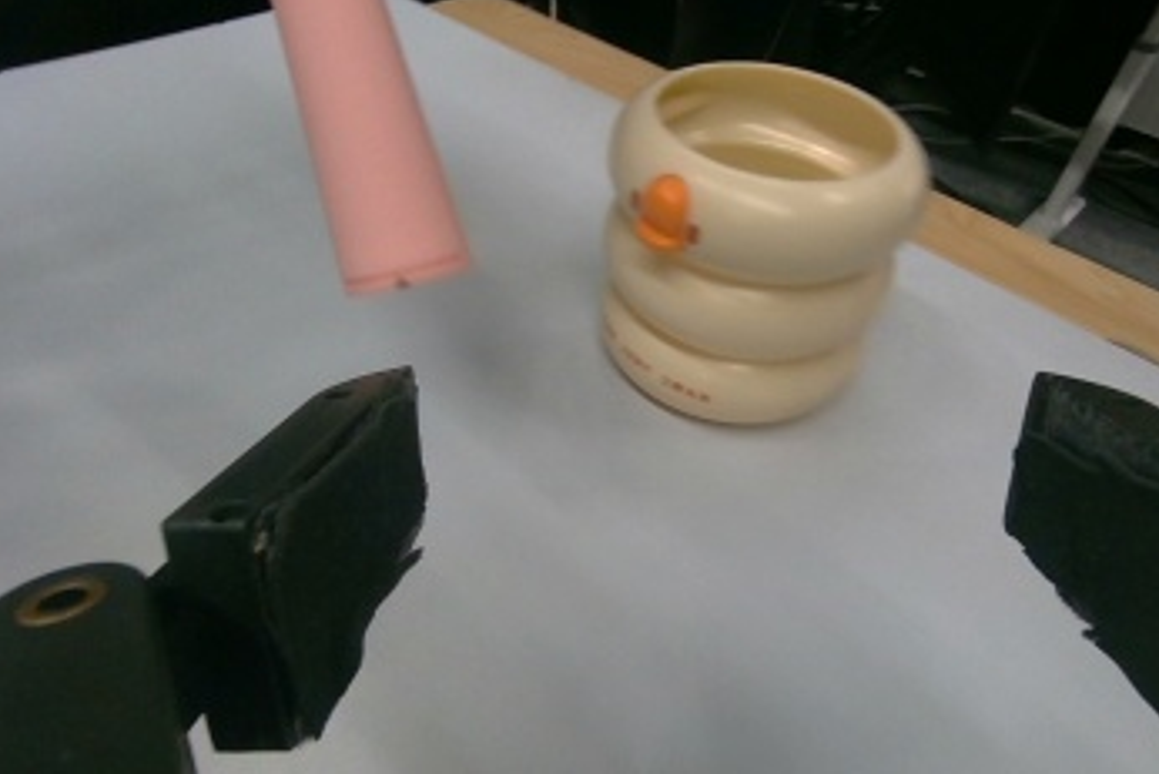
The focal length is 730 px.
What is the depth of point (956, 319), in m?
0.325
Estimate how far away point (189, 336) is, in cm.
27.5
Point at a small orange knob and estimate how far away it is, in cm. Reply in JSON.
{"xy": [664, 229], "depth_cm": 21.0}
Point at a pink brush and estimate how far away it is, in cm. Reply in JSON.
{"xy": [400, 236], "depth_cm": 15.4}
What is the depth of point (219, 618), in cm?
6.3
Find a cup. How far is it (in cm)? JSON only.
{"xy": [708, 212], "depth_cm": 20.4}
